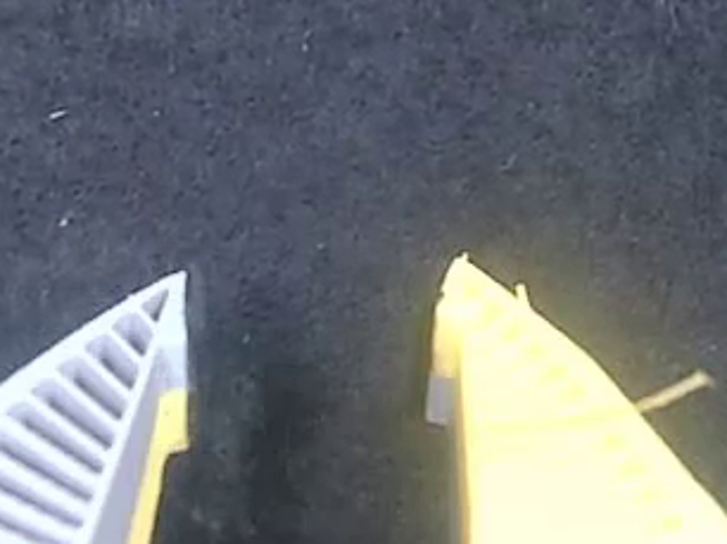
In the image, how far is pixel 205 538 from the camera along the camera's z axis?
0.156 m

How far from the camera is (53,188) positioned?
0.478 feet

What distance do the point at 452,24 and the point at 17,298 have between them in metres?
0.075

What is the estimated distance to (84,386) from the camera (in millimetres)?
112

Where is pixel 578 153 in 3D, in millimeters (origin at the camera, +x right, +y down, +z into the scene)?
(34, -19, 169)

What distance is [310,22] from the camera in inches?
6.09

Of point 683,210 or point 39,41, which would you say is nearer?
point 39,41

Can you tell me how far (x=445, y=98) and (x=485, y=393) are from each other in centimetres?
6.3

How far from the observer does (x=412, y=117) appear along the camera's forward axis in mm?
160

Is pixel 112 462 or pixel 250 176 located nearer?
pixel 112 462

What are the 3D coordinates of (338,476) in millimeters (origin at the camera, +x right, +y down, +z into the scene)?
(-4, 30, 161)

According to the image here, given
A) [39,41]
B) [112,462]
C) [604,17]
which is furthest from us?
[604,17]

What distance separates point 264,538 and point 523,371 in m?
0.060

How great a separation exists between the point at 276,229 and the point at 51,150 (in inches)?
1.32

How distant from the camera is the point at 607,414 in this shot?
109 millimetres

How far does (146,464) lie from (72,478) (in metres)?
0.011

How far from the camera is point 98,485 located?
0.317ft

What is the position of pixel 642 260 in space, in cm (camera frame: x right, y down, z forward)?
(4.5, -0.2, 17.4)

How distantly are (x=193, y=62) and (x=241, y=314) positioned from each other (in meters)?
0.037

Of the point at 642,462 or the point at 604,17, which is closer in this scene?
the point at 642,462

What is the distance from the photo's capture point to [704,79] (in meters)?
0.175

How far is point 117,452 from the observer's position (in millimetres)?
101

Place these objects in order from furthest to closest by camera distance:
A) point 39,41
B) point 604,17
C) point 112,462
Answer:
1. point 604,17
2. point 39,41
3. point 112,462
